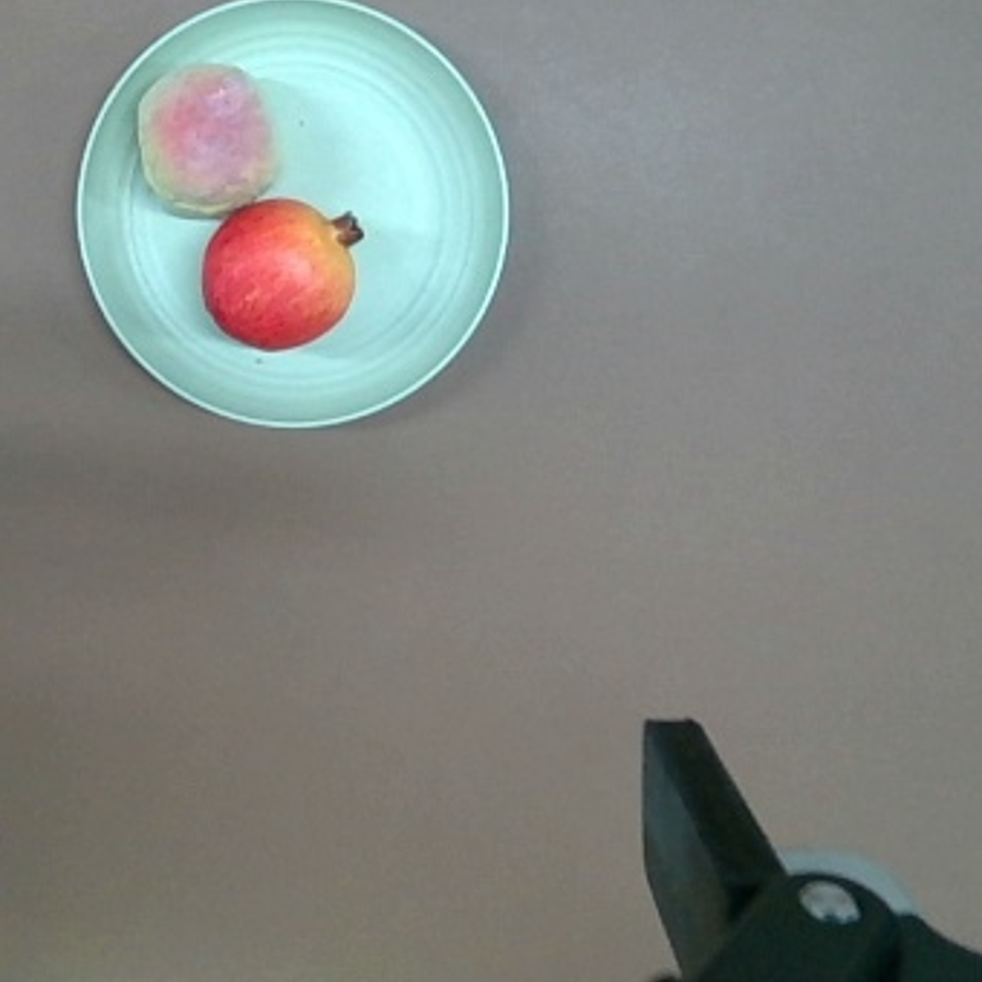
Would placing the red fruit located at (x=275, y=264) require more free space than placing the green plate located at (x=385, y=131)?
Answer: no
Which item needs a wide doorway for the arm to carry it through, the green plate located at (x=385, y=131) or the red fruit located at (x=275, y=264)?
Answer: the green plate
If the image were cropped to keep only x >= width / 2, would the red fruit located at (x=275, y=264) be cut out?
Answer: yes
